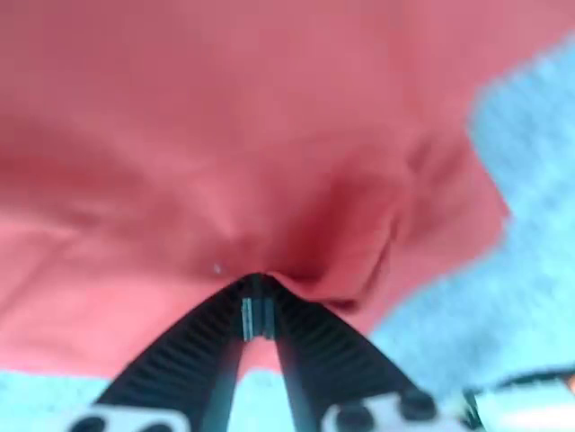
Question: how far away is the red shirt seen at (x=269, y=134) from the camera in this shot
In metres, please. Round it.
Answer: 0.10 metres

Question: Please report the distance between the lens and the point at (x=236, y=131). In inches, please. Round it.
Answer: 4 inches

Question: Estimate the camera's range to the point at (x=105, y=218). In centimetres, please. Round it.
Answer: 10 centimetres

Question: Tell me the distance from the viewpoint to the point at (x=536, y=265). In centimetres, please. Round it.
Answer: 16 centimetres

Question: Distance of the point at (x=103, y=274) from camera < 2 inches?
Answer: Nope

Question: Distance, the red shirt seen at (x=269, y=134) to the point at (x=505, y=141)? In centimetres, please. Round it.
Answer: 7 centimetres

